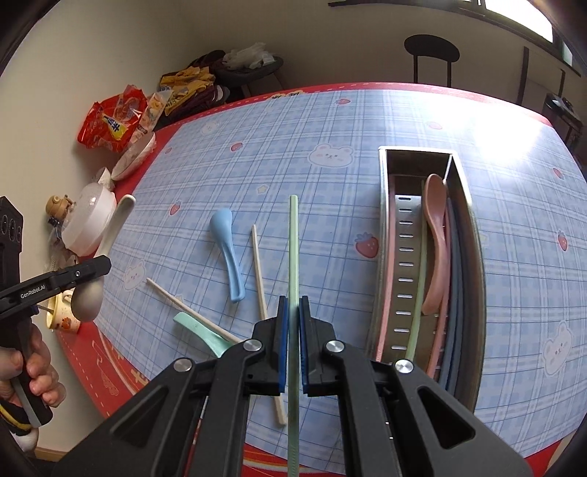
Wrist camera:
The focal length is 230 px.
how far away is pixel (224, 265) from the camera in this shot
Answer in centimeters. 26.8 centimeters.
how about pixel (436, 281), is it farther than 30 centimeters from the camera No.
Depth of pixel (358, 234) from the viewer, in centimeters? 23.2 centimeters.
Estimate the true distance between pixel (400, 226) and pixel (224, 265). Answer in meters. 0.208 meters.
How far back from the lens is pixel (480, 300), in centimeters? 12.7 centimeters.
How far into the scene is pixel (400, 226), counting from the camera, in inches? 8.7 inches.
